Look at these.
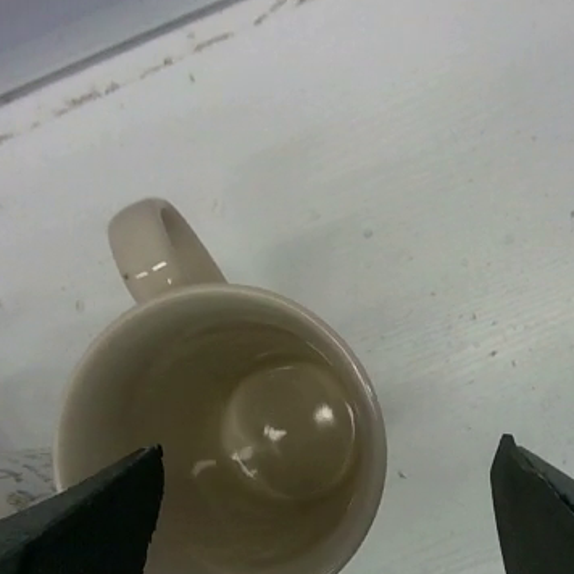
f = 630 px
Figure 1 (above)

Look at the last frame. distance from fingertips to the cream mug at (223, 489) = 13.7 cm
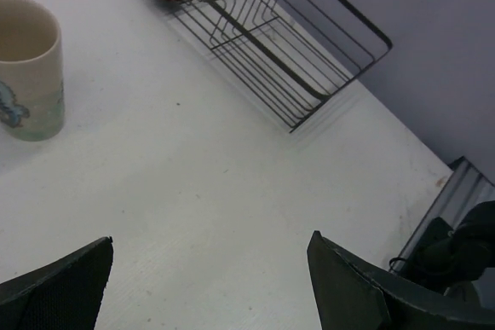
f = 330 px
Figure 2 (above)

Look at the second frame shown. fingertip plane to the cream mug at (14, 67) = 21.8 cm
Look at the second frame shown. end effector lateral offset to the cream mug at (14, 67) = 18.9 cm left
